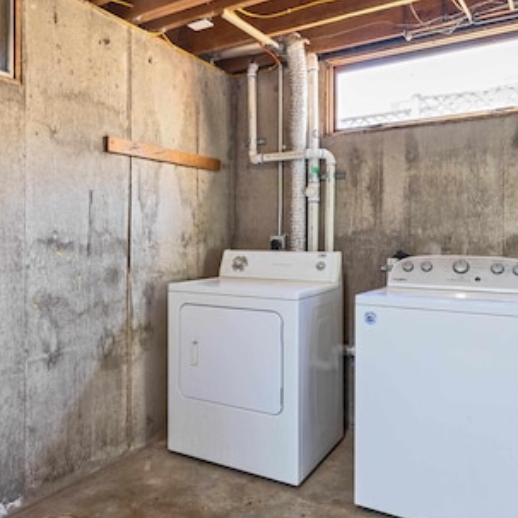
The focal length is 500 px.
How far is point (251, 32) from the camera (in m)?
2.89
